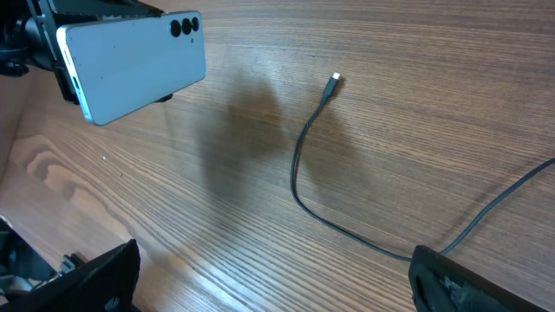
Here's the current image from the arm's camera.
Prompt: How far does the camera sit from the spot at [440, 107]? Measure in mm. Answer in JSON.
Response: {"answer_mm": 299}

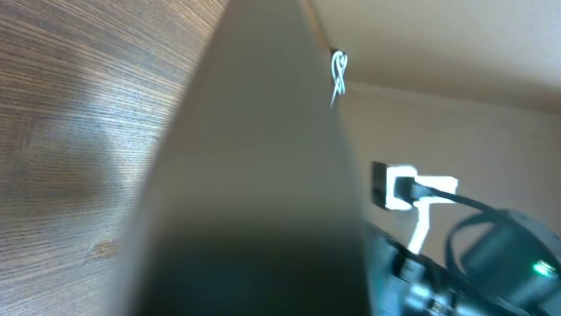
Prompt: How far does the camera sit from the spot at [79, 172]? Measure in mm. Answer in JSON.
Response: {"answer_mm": 220}

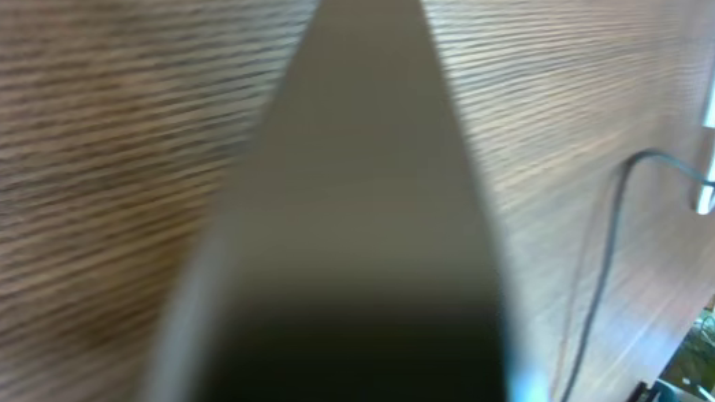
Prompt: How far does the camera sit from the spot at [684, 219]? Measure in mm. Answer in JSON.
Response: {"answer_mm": 414}

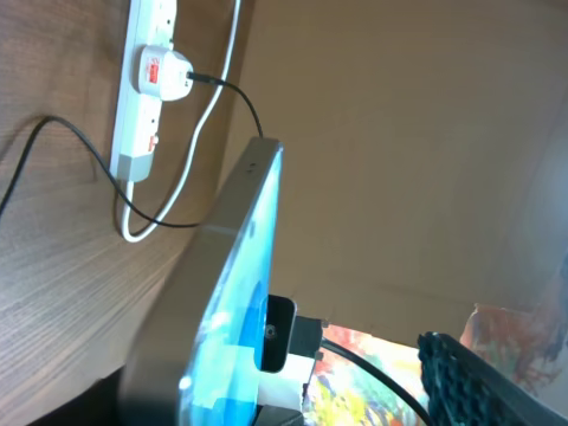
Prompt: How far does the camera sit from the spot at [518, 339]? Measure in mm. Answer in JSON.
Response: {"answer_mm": 2431}

